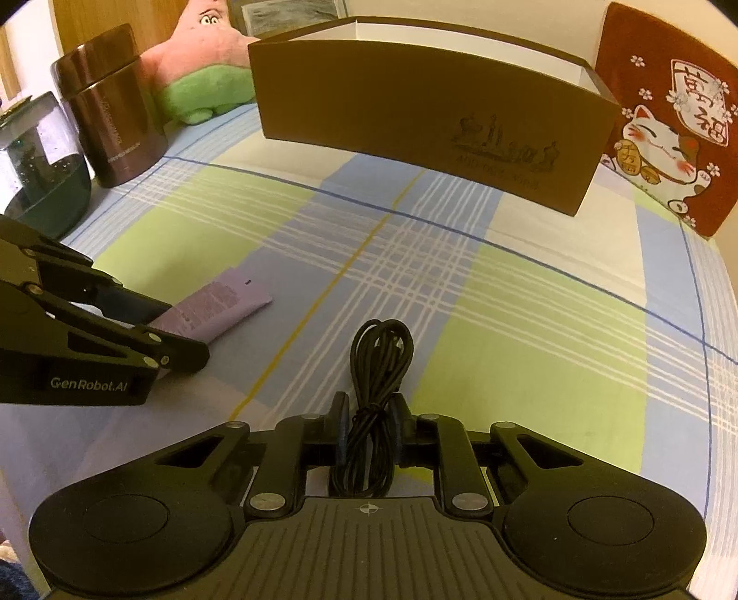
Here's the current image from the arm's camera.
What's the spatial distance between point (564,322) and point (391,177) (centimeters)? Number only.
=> 19.1
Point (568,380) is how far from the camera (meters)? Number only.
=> 0.180
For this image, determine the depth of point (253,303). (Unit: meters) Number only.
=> 0.205
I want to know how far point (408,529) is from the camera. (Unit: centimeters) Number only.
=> 5.1
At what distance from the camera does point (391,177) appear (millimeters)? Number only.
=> 291
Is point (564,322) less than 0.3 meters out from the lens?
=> Yes.
